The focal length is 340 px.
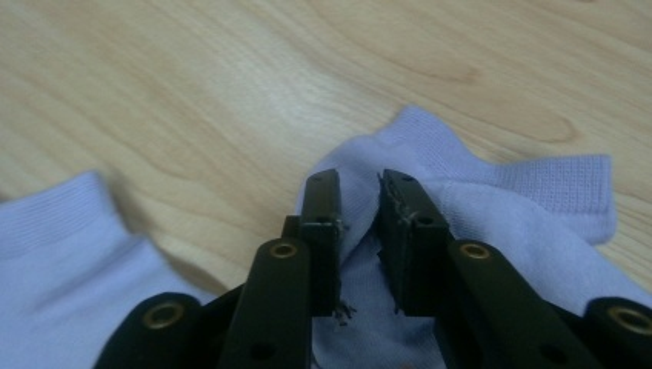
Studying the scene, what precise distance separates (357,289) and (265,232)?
39 mm

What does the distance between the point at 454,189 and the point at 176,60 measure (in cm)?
11.3

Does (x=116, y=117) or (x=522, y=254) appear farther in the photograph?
(x=116, y=117)

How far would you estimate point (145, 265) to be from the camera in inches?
3.72

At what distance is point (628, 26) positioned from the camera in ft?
0.450

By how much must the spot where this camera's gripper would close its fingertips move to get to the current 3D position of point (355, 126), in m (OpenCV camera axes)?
(0.002, -0.028, 0.011)

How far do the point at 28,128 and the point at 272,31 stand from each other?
98 millimetres

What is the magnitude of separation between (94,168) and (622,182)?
0.619ft

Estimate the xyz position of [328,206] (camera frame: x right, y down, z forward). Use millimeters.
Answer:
(1, 5, 79)

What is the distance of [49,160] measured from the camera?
119 millimetres

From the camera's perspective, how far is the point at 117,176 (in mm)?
117

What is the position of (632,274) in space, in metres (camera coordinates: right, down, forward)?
(0.102, 0.030, 0.110)

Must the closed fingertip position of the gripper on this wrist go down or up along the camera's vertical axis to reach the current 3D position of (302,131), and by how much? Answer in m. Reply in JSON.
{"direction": "up", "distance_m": 0.026}

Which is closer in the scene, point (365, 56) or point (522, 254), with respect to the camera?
point (522, 254)

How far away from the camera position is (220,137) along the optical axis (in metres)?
0.122

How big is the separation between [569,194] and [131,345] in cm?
11.0

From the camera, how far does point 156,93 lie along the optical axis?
126 millimetres

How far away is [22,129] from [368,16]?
139 mm

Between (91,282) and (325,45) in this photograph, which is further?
(325,45)

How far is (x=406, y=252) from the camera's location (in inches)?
2.93

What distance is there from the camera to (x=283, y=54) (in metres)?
0.131

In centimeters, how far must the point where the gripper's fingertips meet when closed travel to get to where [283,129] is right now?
3.7

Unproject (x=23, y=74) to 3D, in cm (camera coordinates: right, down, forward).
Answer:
(-11.6, -4.2, 12.8)

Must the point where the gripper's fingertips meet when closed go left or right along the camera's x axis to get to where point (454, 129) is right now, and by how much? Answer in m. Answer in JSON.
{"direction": "right", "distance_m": 0.038}

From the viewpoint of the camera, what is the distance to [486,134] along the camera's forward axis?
0.123 meters
